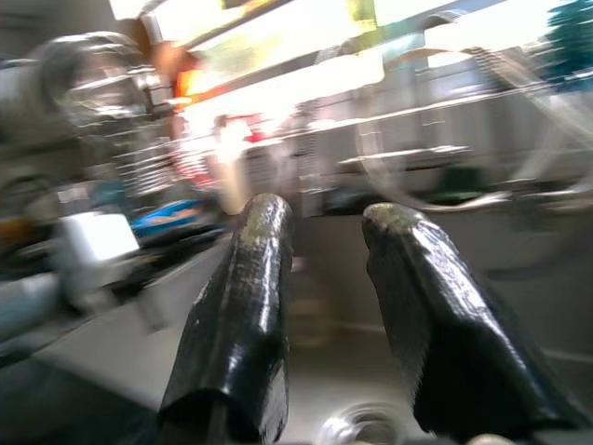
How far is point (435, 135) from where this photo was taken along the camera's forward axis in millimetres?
539

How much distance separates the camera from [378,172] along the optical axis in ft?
1.82

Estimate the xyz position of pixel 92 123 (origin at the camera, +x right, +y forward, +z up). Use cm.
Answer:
(-36.8, 66.5, 17.9)

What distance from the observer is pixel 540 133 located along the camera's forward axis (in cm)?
44.2

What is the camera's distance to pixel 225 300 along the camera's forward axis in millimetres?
60

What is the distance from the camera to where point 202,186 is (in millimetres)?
733

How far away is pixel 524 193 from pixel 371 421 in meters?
0.34

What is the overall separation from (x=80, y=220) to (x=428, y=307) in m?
0.26

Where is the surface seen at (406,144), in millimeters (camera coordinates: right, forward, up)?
(163, 553, 116)

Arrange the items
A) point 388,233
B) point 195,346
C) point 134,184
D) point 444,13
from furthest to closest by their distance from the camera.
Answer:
point 134,184 > point 444,13 > point 388,233 > point 195,346

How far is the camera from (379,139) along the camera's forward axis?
573mm

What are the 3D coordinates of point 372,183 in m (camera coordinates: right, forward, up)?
(0.115, 0.562, 0.058)

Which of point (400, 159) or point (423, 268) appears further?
point (400, 159)

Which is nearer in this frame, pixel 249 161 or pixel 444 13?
pixel 444 13

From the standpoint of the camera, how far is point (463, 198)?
48.6cm

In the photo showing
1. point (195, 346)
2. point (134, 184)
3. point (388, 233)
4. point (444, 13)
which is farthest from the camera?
point (134, 184)

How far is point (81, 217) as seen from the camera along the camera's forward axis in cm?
25.5

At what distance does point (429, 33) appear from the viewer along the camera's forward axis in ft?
1.69

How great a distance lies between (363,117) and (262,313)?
549 millimetres

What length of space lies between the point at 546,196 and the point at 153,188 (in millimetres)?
588

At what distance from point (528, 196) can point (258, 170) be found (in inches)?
15.86

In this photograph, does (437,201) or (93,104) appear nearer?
(437,201)
